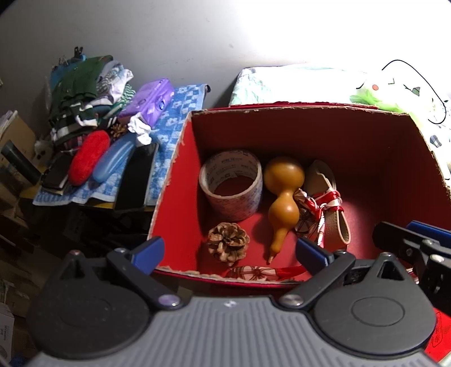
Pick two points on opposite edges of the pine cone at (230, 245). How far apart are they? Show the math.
Real size ≈ 5.3 cm
Opposite edges: (212, 228), (244, 257)
Size in the image = √((244 - 212)² + (257 - 228)²) = 43 px
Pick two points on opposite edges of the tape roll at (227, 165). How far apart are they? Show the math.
Real size ≈ 9.8 cm
Opposite edges: (218, 153), (253, 213)
Size in the image = √((253 - 218)² + (213 - 153)²) = 69 px
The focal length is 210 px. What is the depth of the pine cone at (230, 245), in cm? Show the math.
Distance = focal length × real size / size in the image = 210 × 5.3 / 43 = 25.9 cm
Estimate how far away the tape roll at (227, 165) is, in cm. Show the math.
Distance = focal length × real size / size in the image = 210 × 9.8 / 69 = 29.8 cm
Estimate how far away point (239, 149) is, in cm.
28.9
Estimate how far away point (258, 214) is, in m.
0.293
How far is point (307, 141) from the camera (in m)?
0.262
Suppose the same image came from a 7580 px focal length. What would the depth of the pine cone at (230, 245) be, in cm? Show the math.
Distance = focal length × real size / size in the image = 7580 × 5.3 / 43 = 934.3 cm
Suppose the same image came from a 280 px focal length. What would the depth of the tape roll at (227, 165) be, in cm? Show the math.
Distance = focal length × real size / size in the image = 280 × 9.8 / 69 = 39.8 cm
